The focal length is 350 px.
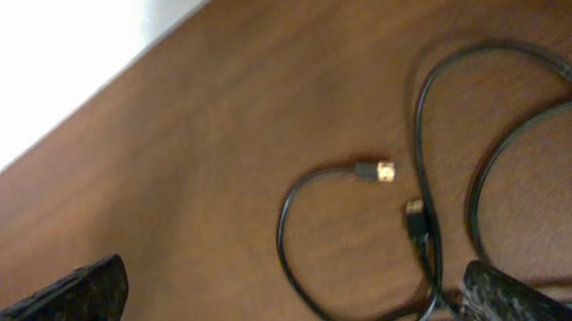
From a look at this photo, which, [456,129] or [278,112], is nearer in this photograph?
[456,129]

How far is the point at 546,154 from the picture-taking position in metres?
0.223

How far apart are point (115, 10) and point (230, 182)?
0.205 metres

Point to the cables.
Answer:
(418, 124)

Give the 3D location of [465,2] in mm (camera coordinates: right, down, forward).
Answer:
(136, -120, 252)

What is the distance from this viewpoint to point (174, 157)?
37.6 centimetres

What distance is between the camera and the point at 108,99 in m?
0.433

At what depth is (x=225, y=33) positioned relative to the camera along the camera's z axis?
0.356m

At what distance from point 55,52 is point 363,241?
36.1 centimetres

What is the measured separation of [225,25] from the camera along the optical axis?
0.356 metres

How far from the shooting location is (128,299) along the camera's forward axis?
0.394 metres

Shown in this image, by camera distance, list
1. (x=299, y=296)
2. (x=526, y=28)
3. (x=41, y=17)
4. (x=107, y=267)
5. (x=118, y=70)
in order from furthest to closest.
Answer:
(x=118, y=70), (x=41, y=17), (x=299, y=296), (x=526, y=28), (x=107, y=267)

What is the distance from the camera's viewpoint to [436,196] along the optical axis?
25.3 centimetres

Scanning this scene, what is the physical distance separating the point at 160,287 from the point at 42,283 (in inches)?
8.51

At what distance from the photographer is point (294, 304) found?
0.300 m

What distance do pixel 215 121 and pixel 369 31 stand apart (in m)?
0.172

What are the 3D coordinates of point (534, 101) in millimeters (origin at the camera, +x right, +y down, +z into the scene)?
(171, -41, 228)

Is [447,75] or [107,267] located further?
[447,75]
